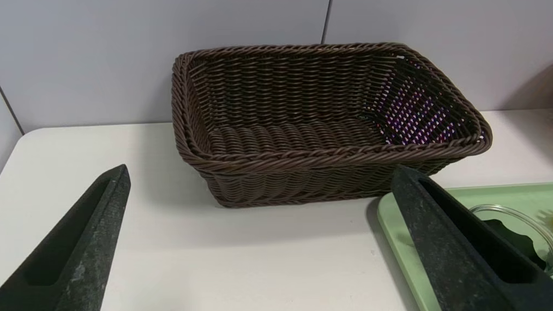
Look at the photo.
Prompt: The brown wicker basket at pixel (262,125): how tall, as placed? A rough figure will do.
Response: Its top is 11 cm up.

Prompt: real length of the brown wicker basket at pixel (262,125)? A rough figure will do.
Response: It's 30 cm long.

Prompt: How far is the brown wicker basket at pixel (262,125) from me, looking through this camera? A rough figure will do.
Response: That's 48 cm.

